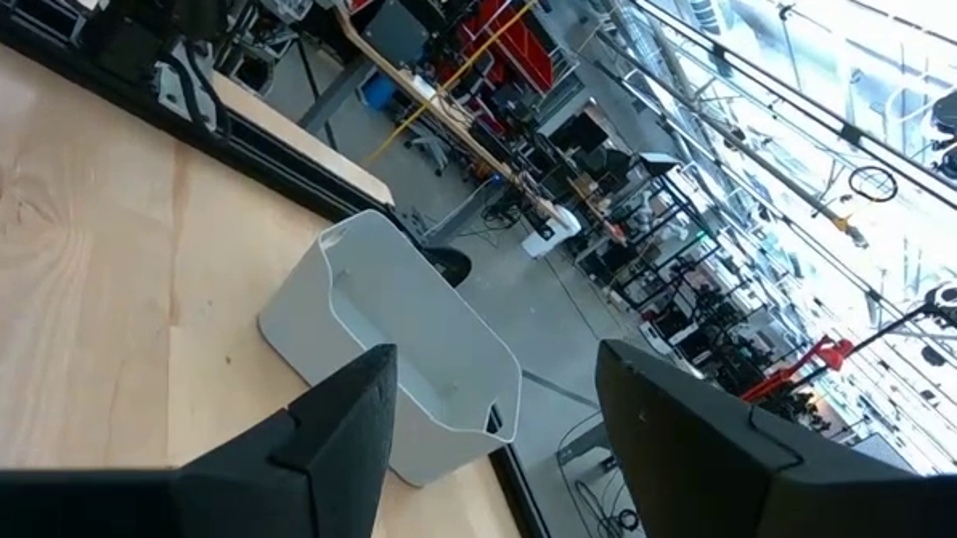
The distance from the fingertips to the light grey bin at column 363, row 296 is 37.2 cm.
